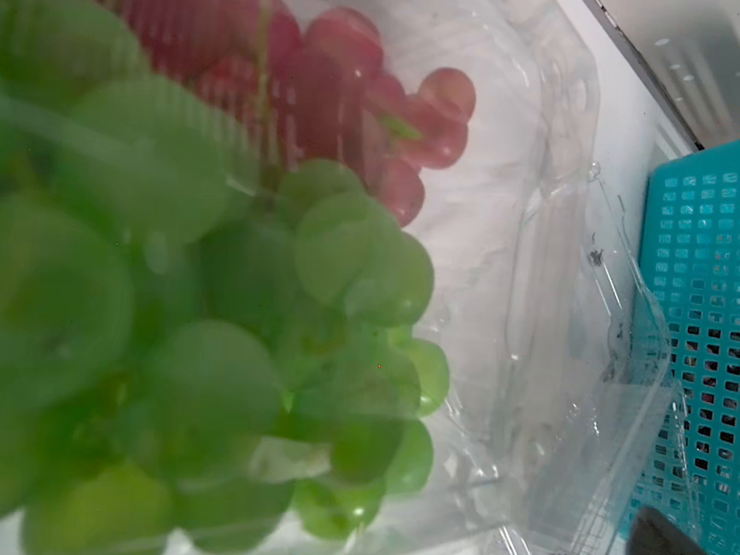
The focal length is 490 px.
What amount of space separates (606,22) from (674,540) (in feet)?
1.20

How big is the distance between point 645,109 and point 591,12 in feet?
0.34

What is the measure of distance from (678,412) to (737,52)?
29.3 cm

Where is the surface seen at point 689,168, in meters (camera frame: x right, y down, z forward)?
(0.248, -0.079, 0.370)

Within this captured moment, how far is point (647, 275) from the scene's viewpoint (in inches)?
15.21

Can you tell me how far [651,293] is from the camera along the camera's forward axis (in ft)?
1.25

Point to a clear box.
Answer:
(544, 142)

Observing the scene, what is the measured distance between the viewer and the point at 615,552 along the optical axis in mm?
383

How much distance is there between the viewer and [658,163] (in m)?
0.42

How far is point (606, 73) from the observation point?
324 mm

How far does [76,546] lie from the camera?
0.07m

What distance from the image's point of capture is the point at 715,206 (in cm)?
35.1

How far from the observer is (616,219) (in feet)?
1.17

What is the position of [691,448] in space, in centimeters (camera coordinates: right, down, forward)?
(22.6, 11.2, 34.4)
